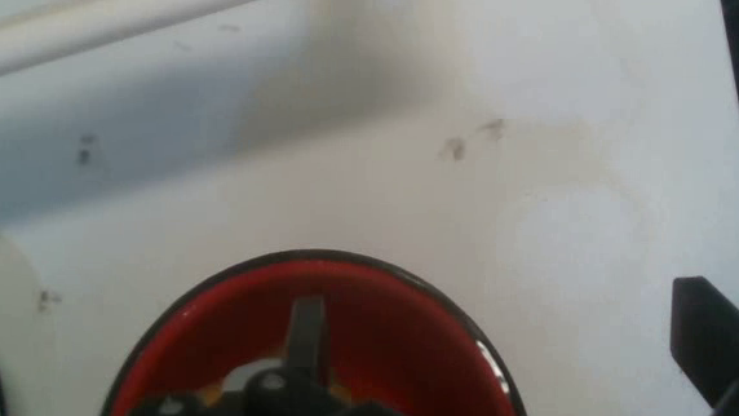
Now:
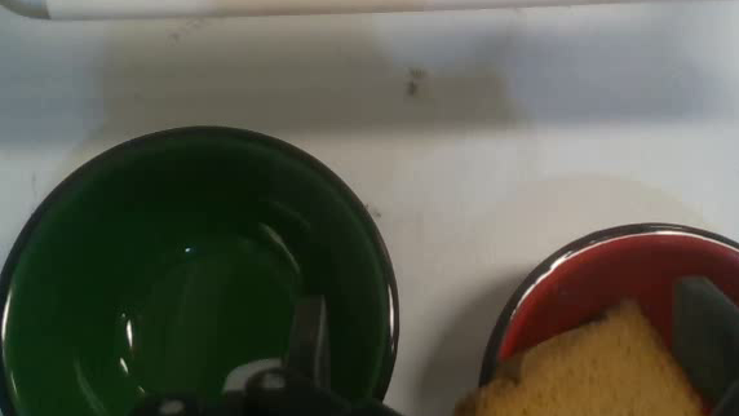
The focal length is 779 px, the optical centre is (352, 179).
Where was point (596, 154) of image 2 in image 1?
[282, 178]
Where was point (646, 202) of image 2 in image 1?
[340, 217]
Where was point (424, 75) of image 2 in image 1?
[95, 139]
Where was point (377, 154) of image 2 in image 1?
[54, 233]
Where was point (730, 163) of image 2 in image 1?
[427, 153]
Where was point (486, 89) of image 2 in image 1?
[161, 137]
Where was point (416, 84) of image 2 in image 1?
[88, 150]
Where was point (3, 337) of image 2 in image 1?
out of view
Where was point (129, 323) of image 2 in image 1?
out of view
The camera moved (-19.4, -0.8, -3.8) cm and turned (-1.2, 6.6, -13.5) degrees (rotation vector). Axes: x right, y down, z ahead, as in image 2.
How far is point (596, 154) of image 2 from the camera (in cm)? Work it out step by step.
Same point in image 1: (282, 178)
Lens distortion: small
With the camera's turn undone = (282, 178) rotated by (1.2, -6.6, 13.5) degrees = (195, 134)
Disparity in x = 195 - 596 = -401 px
Pixels from centre = 195 - 352 = -157 px
Depth = (focal length * move right - pixels from centre * move ahead) / disparity = (779 * (-19.4) - (-157) * (-3.8)) / (-401) = (-15112.6 - 596.6) / (-401) = -15709.2 / (-401) = 39.2 cm
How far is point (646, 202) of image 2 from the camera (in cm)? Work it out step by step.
Same point in image 1: (340, 217)
Lens distortion: small
With the camera's turn undone = (340, 217) rotated by (1.2, -6.6, 13.5) degrees = (244, 187)
Disparity in x = 244 - 646 = -402 px
Pixels from centre = 244 - 352 = -108 px
Depth = (focal length * move right - pixels from centre * move ahead) / disparity = (779 * (-19.4) - (-108) * (-3.8)) / (-402) = (-15112.6 - 410.4) / (-402) = -15523 / (-402) = 38.6 cm
